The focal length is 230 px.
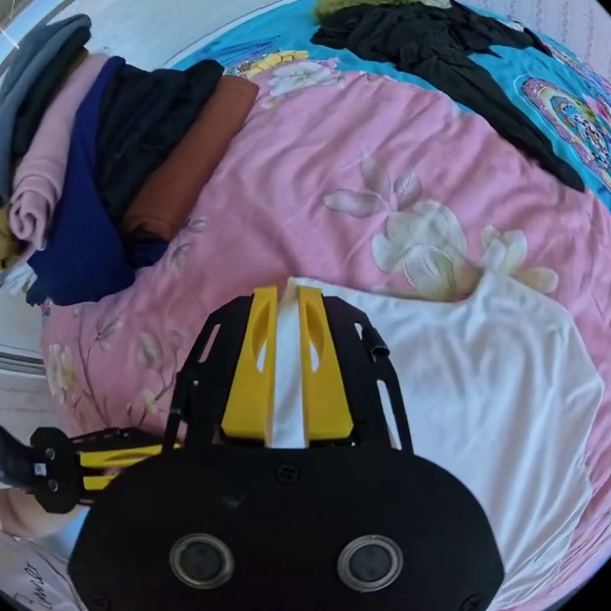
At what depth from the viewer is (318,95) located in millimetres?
211

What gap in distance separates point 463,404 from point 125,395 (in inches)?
11.27

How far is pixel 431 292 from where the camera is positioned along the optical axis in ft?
0.468

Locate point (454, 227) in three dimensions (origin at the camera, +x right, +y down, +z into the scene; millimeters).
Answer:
(108, -53, 144)

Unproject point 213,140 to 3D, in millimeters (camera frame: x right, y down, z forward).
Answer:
(-98, -178, 202)

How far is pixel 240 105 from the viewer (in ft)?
0.703

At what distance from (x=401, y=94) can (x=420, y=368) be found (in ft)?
0.924

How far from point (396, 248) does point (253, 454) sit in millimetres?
148

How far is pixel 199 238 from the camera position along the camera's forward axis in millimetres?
200

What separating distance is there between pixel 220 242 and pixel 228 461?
0.591 feet

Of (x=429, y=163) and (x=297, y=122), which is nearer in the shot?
(x=429, y=163)

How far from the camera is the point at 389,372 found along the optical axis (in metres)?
0.078

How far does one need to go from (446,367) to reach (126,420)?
27.8 cm

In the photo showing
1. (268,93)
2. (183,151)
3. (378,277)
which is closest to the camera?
(378,277)

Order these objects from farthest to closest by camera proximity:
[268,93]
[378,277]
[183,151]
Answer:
[268,93], [183,151], [378,277]

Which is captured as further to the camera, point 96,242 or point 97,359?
point 97,359

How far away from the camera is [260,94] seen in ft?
0.777

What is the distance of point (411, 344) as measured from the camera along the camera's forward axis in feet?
0.459

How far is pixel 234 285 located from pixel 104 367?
0.190m

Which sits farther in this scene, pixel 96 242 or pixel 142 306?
pixel 142 306

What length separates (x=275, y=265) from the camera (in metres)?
0.174

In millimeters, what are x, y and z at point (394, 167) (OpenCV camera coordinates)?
(76, -112, 166)

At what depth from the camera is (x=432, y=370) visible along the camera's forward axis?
0.133 metres
